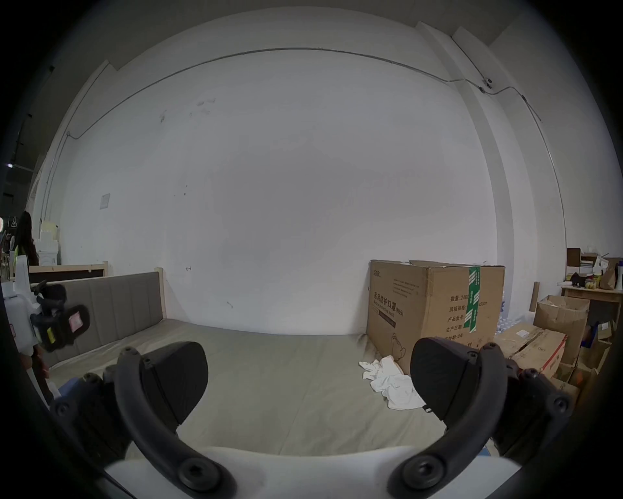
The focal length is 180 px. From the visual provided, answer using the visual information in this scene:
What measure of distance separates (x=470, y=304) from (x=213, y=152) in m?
1.78

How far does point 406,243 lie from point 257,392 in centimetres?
120.2

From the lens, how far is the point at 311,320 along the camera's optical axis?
113.3 cm

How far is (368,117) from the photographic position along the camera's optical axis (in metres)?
1.16

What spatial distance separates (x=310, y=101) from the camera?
1155mm

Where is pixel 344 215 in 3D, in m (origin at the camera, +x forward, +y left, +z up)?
(1.150, -0.207, 0.216)

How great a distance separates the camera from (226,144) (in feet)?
3.74

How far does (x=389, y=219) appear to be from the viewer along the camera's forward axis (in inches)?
45.49

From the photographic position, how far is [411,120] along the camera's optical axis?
1166 mm

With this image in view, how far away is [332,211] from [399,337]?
81.4 cm

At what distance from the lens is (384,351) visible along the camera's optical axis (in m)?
0.80

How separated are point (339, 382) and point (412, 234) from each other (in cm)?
102.5

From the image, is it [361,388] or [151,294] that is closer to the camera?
[361,388]

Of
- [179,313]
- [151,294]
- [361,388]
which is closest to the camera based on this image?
[361,388]

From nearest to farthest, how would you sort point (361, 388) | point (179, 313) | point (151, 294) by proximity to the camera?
point (361, 388) < point (151, 294) < point (179, 313)

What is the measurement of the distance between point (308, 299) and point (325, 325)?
0.21 m

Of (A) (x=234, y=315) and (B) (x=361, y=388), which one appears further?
(A) (x=234, y=315)

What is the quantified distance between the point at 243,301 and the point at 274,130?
4.001 feet

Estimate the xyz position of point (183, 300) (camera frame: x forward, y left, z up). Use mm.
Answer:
(1111, 942, -369)

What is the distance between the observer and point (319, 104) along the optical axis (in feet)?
3.79

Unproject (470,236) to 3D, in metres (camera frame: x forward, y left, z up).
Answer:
(1.171, -1.335, 0.111)

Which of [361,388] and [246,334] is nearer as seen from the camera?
[361,388]

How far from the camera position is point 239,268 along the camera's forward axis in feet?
3.70
